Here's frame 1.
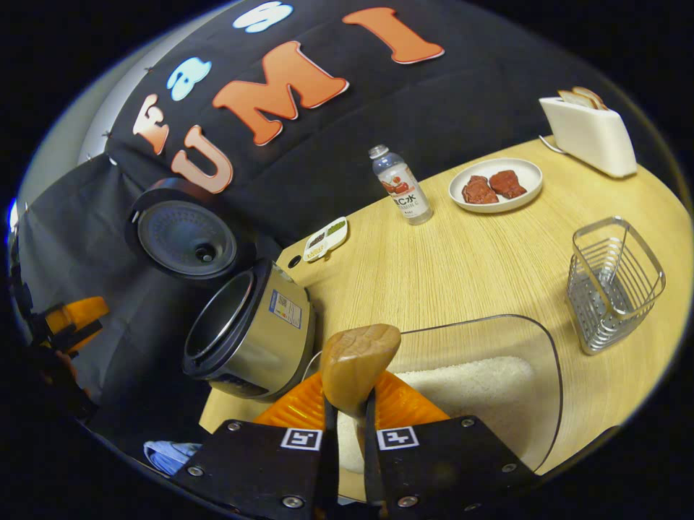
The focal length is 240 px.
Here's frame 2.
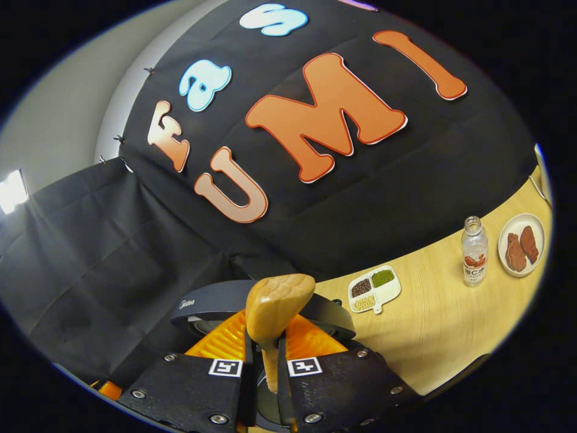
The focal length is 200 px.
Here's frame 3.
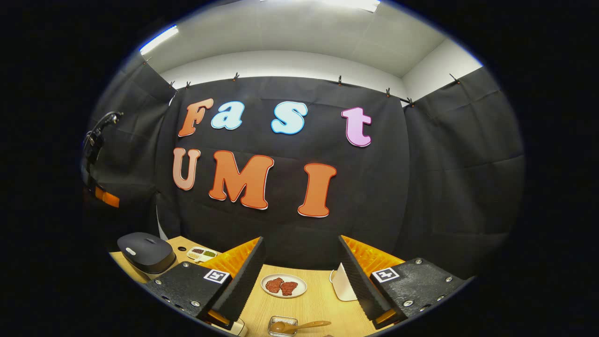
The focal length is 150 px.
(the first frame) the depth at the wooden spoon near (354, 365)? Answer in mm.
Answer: 86
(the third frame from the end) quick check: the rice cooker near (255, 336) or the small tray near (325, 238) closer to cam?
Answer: rice cooker
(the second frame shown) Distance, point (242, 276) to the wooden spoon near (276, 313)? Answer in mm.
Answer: 1034
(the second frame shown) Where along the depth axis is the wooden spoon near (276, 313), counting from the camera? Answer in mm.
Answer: 86
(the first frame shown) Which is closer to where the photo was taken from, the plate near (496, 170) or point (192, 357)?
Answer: point (192, 357)
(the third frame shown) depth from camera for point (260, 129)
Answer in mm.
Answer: 765
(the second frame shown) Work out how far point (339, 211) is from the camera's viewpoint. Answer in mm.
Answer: 591
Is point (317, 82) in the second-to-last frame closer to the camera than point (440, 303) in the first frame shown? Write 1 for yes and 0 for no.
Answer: 0
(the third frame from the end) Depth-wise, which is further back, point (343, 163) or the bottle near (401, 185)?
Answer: point (343, 163)
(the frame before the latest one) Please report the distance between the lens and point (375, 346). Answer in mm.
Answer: 314
